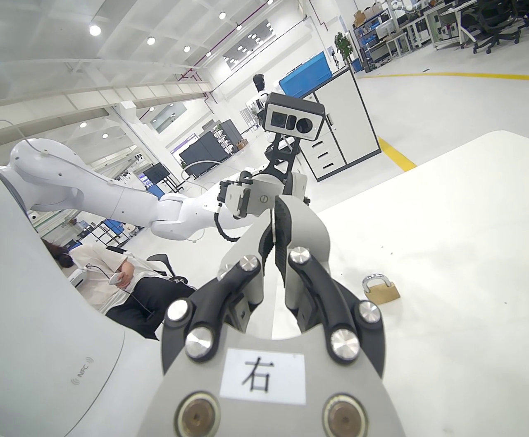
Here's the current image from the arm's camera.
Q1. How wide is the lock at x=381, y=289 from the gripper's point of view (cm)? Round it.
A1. 5 cm.

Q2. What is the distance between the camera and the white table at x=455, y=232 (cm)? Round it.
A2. 31 cm.

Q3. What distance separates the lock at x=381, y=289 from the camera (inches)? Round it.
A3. 11 in.

